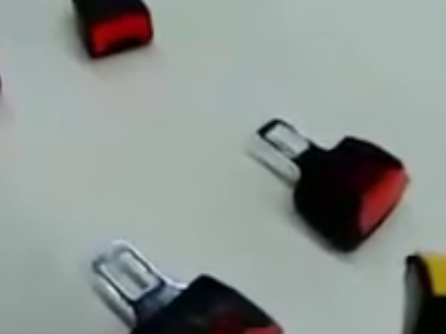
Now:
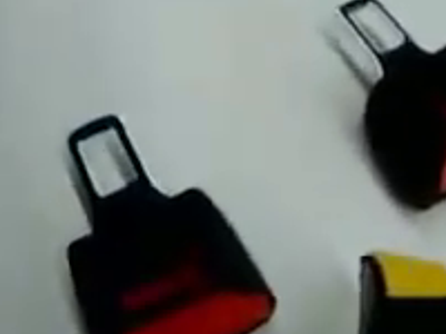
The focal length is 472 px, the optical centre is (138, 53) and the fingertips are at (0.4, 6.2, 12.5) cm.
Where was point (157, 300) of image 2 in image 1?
out of view
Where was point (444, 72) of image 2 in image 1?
[344, 160]
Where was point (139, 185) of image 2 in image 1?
[159, 286]
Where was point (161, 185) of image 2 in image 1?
[175, 281]
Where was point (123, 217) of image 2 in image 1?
[157, 308]
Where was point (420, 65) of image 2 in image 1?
[325, 160]
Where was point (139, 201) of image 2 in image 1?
[164, 295]
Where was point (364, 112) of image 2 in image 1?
[293, 199]
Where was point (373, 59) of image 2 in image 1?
[289, 163]
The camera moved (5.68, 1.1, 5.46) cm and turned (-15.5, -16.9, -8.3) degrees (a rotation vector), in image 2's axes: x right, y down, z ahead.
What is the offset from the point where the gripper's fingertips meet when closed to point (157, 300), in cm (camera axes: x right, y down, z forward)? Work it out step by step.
Match in image 1: out of view, so can't triangulate
Depth ≈ 11.1 cm
Right of the camera ≈ 0.5 cm
Down from the camera ≈ 6.4 cm
From the fingertips = (right, down, depth) - fingertips = (0.5, 6.4, 11.1) - (0.4, 6.2, 12.5) = (0.1, 0.2, -1.4) cm
Is that point where the fingertips would close? yes
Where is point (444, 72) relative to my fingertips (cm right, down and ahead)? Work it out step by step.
Match in image 1: (344, 160)
Lens distortion: too large to triangulate
Depth ≈ 13.5 cm
Right of the camera ≈ 10.3 cm
Down from the camera ≈ 0.6 cm
From the fingertips = (right, down, depth) - fingertips = (10.3, 0.6, 13.5) - (0.4, 6.2, 12.5) = (9.9, -5.6, 1.0) cm
Is that point where the fingertips would close? no
